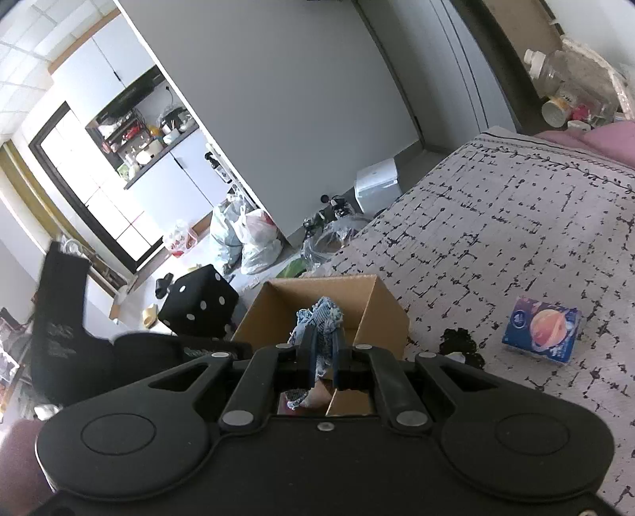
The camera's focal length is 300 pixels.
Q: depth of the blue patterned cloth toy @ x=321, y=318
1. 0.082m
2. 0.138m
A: 2.
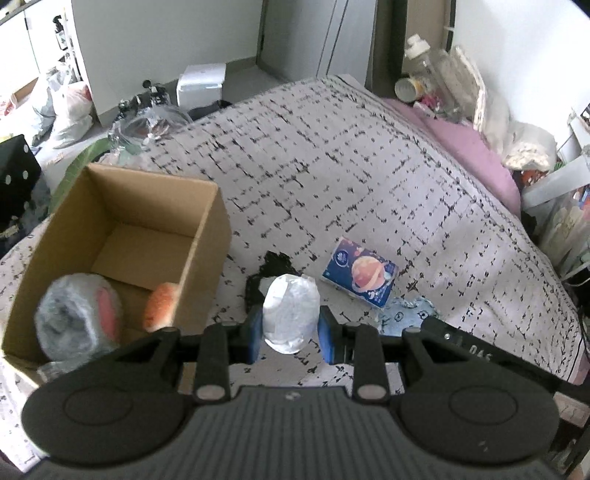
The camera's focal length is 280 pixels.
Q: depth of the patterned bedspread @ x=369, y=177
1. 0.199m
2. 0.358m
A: 2.
